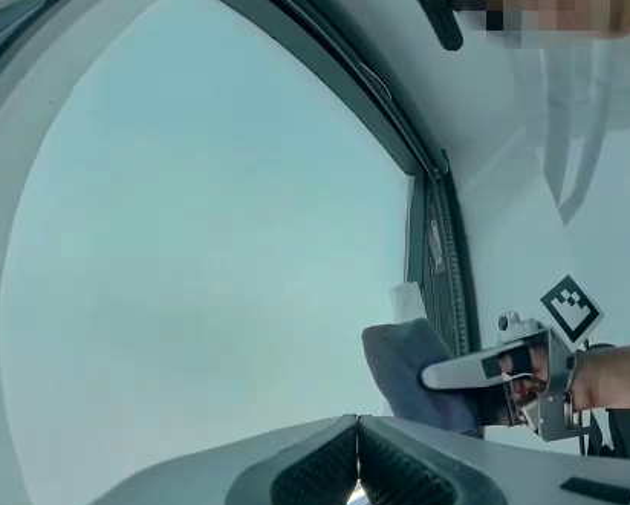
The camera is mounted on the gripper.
range to the cloth at (399, 360)	20.0 cm
pixel (543, 361) z distance from camera	12.7 cm
depth at pixel (372, 461)	6.9 cm
closer to camera (pixel (222, 164) vs pixel (162, 433))	pixel (162, 433)
pixel (283, 267) depth from viewpoint	34.3 cm
direct distance the cloth at (399, 360)–pixel (222, 164)	31.6 cm
Euclidean pixel (543, 361)–pixel (369, 221)	42.7 cm
